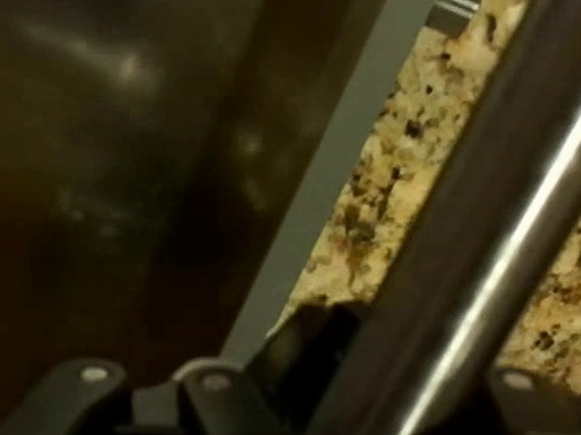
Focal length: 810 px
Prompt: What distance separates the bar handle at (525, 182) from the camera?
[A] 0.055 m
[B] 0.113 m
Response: B

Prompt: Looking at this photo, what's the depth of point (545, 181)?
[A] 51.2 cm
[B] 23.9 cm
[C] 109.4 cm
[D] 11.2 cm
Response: D

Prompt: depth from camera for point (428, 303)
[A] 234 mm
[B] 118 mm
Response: B

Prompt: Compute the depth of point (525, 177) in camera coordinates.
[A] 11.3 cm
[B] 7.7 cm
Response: A

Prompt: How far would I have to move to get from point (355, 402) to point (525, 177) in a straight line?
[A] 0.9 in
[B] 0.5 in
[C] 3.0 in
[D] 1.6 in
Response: D

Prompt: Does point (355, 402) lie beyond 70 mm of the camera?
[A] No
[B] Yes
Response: B

